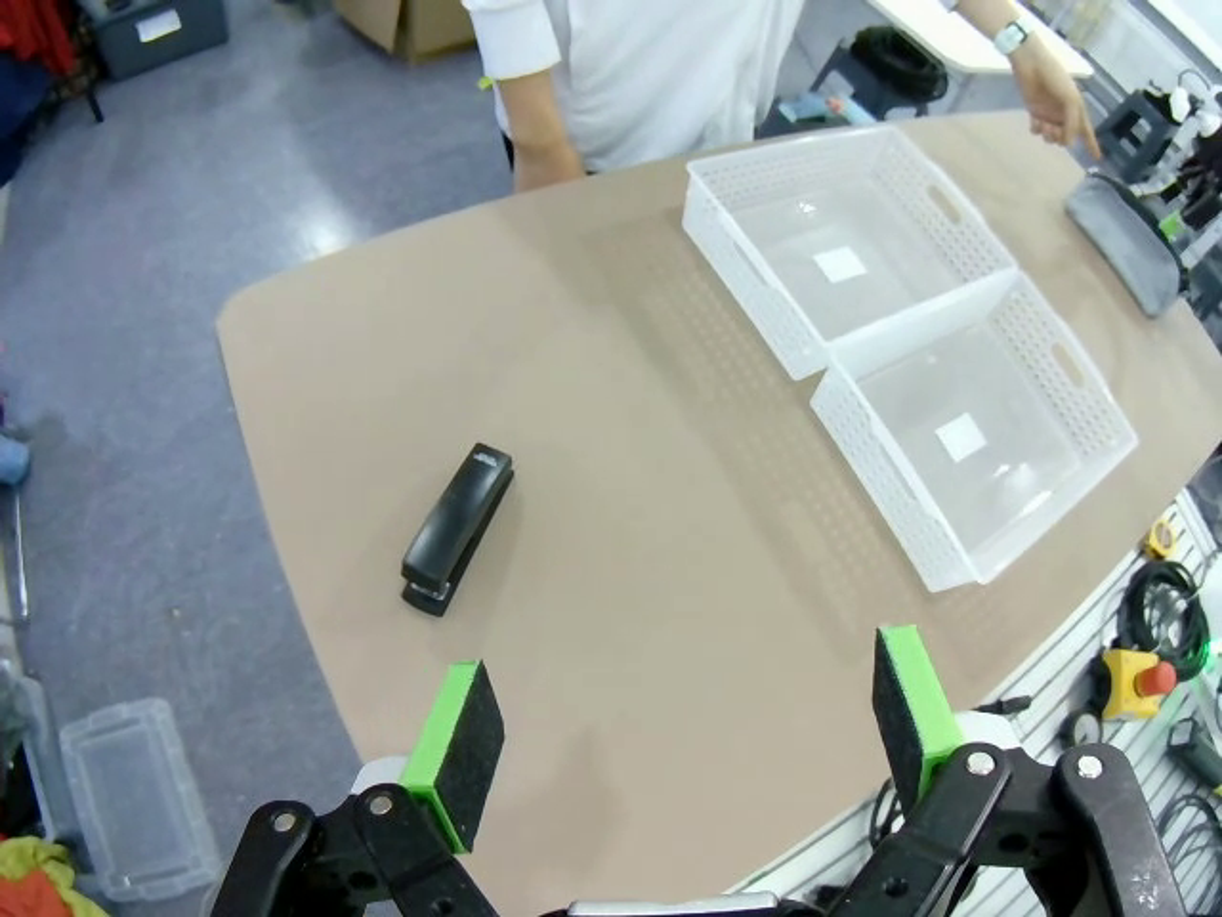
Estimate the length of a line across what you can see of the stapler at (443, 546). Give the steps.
True size ~ 12.0 cm
Endpoints: (413, 606), (493, 449)
Size in pixels = sqrt((493 - 413)**2 + (606 - 449)**2) = 176 px
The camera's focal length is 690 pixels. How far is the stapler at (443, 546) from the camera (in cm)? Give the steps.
Depth = focal length * true size / size in pixels = 690 * 12.0 / 176 = 47.0 cm
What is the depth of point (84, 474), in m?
1.32
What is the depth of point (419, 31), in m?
1.90
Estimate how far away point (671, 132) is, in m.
0.76
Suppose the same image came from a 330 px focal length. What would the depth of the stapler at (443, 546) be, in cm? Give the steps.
Depth = focal length * true size / size in pixels = 330 * 12.0 / 176 = 22.5 cm
